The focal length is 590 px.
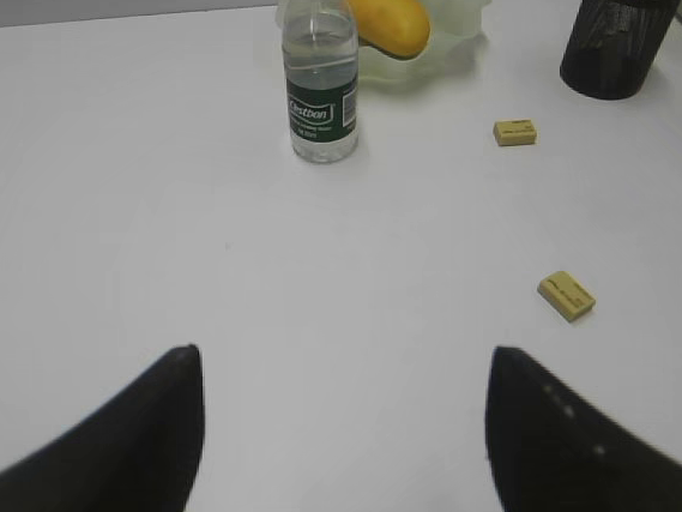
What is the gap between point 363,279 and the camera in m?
0.429

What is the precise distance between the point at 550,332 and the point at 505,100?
258mm

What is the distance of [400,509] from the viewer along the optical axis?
332mm

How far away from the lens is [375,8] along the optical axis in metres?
0.582

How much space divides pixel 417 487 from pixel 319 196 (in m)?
0.237

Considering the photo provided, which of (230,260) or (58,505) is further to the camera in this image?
(230,260)

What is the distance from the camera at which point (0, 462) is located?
1.136 feet

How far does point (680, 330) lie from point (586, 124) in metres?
0.219

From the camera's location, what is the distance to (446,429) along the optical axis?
1.181 feet

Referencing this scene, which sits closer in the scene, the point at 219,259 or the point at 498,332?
the point at 498,332

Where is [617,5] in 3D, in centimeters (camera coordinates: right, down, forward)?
(23.7, -21.5, 50.5)

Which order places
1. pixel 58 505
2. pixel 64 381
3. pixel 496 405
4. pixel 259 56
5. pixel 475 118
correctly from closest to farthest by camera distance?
pixel 58 505 → pixel 496 405 → pixel 64 381 → pixel 475 118 → pixel 259 56

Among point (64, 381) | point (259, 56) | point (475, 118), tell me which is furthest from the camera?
point (259, 56)

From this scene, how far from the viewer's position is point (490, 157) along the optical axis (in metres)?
0.512

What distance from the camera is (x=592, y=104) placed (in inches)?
22.04

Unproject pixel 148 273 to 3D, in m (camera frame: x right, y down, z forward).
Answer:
(-0.142, 0.013, 0.431)

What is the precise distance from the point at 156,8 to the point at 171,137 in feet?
0.726

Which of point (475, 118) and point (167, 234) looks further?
point (475, 118)

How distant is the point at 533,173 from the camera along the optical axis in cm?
50.1

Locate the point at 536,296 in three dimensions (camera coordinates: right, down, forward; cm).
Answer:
(13.7, 2.8, 42.1)

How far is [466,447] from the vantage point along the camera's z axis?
0.353 meters

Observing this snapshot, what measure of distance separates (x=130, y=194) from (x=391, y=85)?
27.1cm

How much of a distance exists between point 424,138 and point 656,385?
0.880 feet
